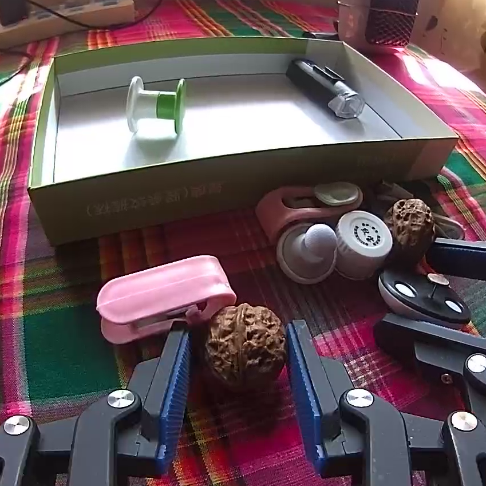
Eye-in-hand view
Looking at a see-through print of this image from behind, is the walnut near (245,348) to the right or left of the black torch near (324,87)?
right
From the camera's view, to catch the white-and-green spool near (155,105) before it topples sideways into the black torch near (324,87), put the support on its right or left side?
right
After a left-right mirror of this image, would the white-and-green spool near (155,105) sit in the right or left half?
right
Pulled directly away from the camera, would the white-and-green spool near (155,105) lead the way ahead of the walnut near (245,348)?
yes
